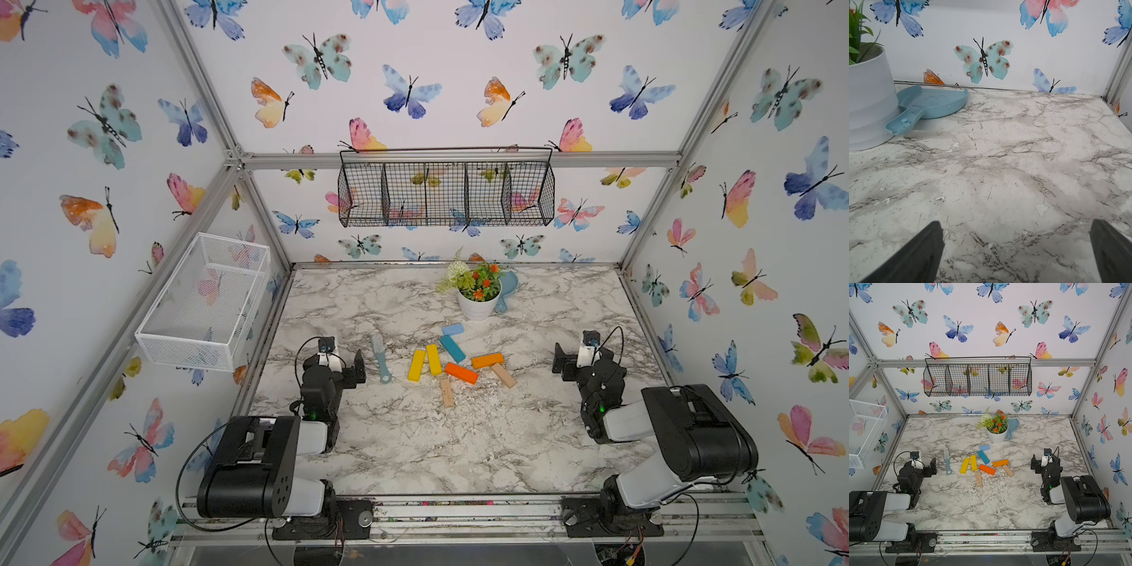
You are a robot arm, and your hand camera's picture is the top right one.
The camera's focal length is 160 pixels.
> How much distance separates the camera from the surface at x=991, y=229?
0.180 m
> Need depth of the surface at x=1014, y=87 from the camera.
0.468 m
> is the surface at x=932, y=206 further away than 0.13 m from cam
yes
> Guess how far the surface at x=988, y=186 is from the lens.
0.219 m
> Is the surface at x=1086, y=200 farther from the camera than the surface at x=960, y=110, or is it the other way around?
the surface at x=960, y=110
